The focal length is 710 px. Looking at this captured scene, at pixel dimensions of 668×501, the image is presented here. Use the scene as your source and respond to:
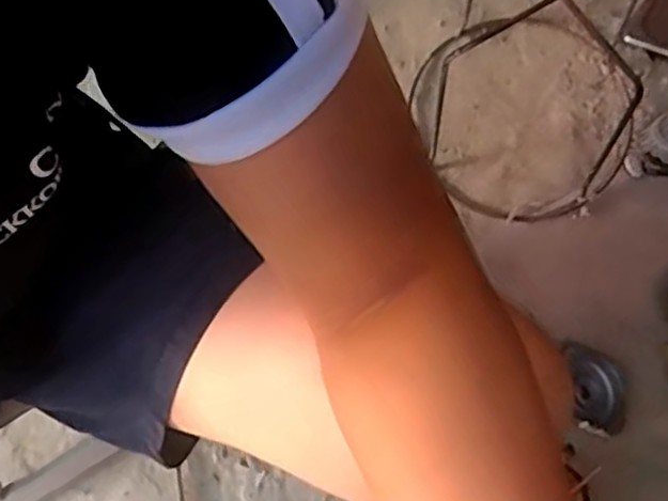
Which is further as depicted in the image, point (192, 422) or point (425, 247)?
point (192, 422)

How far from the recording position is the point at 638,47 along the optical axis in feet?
2.999

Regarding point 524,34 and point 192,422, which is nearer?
point 192,422

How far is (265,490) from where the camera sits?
79.3 cm

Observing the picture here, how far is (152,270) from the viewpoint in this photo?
0.381 metres

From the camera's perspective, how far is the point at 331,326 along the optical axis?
280 millimetres

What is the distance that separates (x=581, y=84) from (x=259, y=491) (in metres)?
0.642

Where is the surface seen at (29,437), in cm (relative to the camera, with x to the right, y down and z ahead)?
(-35.4, 21.7, 83.1)

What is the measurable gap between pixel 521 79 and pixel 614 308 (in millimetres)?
315

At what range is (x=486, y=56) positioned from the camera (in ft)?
3.072

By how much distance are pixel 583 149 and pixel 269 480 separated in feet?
1.821

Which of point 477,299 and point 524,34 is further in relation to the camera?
point 524,34

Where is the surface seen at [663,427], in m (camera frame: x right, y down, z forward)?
(0.368, 0.198, 0.792)

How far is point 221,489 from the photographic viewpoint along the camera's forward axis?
79.4 cm

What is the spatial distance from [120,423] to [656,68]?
80.5 centimetres

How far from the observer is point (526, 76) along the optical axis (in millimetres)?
924

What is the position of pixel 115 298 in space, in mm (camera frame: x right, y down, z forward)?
(-118, 26, 385)

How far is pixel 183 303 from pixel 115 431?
5.48 inches

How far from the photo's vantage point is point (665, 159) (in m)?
0.838

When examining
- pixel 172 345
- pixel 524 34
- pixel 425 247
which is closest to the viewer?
pixel 425 247

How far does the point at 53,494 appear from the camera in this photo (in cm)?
80.4

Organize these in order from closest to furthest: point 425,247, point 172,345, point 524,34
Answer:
point 425,247 → point 172,345 → point 524,34

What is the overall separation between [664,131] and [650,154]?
30 mm
